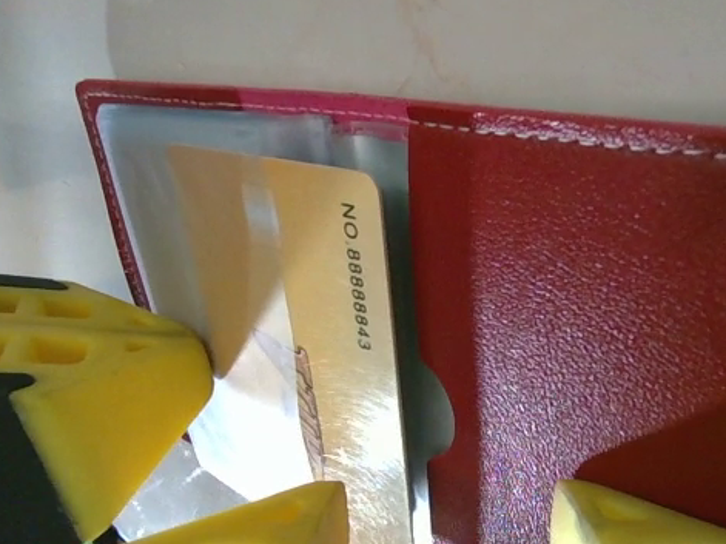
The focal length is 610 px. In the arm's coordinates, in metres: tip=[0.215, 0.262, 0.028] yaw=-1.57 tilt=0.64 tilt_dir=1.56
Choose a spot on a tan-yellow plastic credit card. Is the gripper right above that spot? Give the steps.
Tan-yellow plastic credit card: at (322, 341)
Where the gripper would land: (484, 477)
Offset right in the image ≈ -0.031 m
Offset up in the image ≈ 0.017 m
Image right, in the arm's axes = (cos(yaw), sin(yaw)) = (cos(-1.57), sin(-1.57)) = (0.001, -1.000)
Image up, in the arm's axes = (-sin(yaw), cos(yaw)) = (1.000, 0.001)
Move = offset right × image right + offset up × image up = -0.031 × (0.001, -1.000) + 0.017 × (1.000, 0.001) = (0.017, 0.031) m
Target = tip + move = (0.215, 0.262) + (0.017, 0.031) = (0.232, 0.293) m
Length of the move = √(0.017² + 0.031²) = 0.035 m
Lined up (within 0.02 m)? 0.035 ≥ 0.02, so no
